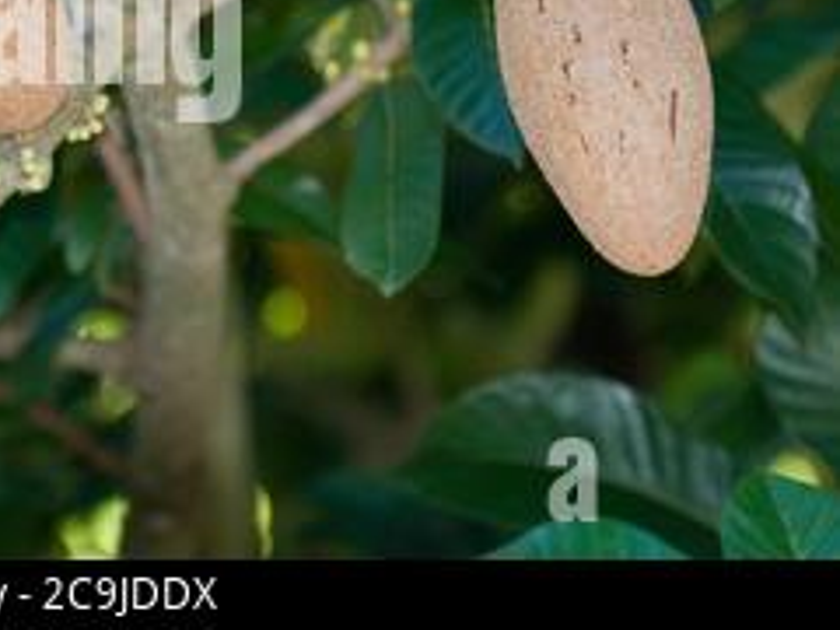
<question>The green leaf at (586, 411) less wide than 3 cm? Return a boolean.</question>
<answer>false</answer>
<question>What gripper opening do I need for the thin twig at (320, 106)? [cm]</question>
<answer>1 cm</answer>
<question>Farther one, the brown oval fruit at (603, 68) or the green leaf at (586, 411)?</question>
<answer>the green leaf</answer>
